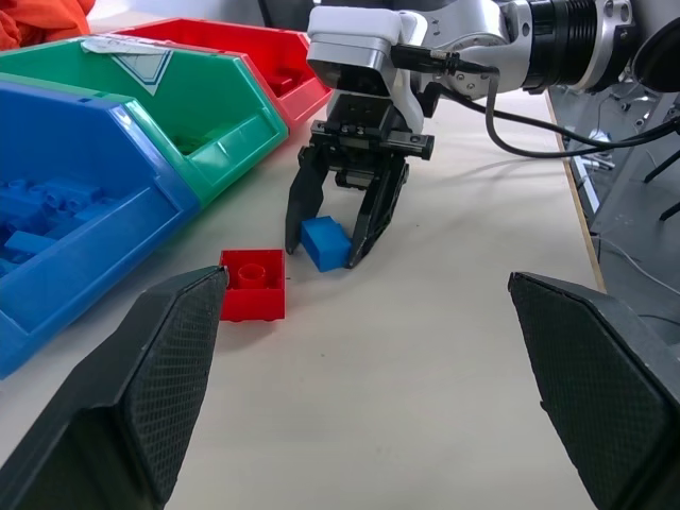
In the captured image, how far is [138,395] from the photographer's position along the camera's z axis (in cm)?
5.9

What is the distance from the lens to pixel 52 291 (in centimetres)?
15.6

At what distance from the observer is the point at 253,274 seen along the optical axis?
200mm

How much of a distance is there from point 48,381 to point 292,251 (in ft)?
0.426

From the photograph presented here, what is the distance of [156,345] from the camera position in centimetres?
6.4

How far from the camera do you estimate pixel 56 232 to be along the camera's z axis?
0.218 metres

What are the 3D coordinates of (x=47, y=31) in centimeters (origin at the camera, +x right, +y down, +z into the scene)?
(-34.7, -26.8, 49.3)

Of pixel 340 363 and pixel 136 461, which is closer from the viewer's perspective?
pixel 136 461

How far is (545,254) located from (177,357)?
0.808 ft

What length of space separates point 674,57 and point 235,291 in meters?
0.288

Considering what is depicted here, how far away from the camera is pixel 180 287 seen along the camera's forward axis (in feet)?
0.258

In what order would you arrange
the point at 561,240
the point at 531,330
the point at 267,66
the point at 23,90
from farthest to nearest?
the point at 267,66 > the point at 561,240 > the point at 23,90 > the point at 531,330

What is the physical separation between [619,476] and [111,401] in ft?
0.247

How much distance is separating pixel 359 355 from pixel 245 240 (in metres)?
0.104

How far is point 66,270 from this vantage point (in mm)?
162

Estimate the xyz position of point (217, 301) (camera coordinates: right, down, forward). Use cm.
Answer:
(-2.8, 1.0, 9.5)

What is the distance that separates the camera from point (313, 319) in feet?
0.674

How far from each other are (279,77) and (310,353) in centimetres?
29.0

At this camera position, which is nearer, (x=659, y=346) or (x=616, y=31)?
(x=659, y=346)

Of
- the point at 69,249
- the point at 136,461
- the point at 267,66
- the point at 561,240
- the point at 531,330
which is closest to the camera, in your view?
the point at 136,461

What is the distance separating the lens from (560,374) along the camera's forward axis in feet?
0.262

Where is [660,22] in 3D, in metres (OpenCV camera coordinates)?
(0.188, -0.137, 0.243)
